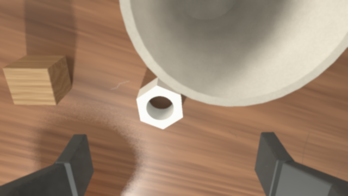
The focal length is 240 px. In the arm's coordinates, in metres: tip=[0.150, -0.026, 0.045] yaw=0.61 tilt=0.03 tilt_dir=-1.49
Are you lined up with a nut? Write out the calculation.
Nut: at (154, 112)
Going straight down, the gripper lands at: (174, 107)
Offset right in the picture ≈ -0.015 m
Offset up in the picture ≈ -0.010 m
Picture right, in the arm's axes = (cos(yaw), sin(yaw)) = (cos(0.61), sin(0.61)) = (0.820, 0.573)
Picture up, in the arm's axes = (-sin(yaw), cos(yaw)) = (-0.573, 0.820)
Move = offset right · picture right + offset up · picture up = -0.015 · (0.820, 0.573) + (-0.010) · (-0.573, 0.820) = (-0.007, -0.017) m
Goal = tip + move = (0.150, -0.026) + (-0.007, -0.017) = (0.143, -0.043) m
Length of the move = √((-0.007)² + (-0.017)²) = 0.018 m
Lined up (within 0.02 m)? 0.018 < 0.02, so yes
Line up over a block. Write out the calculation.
Block: at (38, 79)
Going straight down, the gripper lands at: (174, 107)
Offset right in the picture ≈ -0.088 m
Offset up in the picture ≈ 0.027 m
Picture right, in the arm's axes = (cos(yaw), sin(yaw)) = (cos(0.61), sin(0.61)) = (0.820, 0.573)
Picture up, in the arm's axes = (-sin(yaw), cos(yaw)) = (-0.573, 0.820)
Move = offset right · picture right + offset up · picture up = -0.088 · (0.820, 0.573) + 0.027 · (-0.573, 0.820) = (-0.088, -0.028) m
Goal = tip + move = (0.150, -0.026) + (-0.088, -0.028) = (0.062, -0.054) m
Length of the move = √((-0.088)² + (-0.028)²) = 0.092 m
Lined up to begin with (within 0.02 m)? 0.092 ≥ 0.02, so no
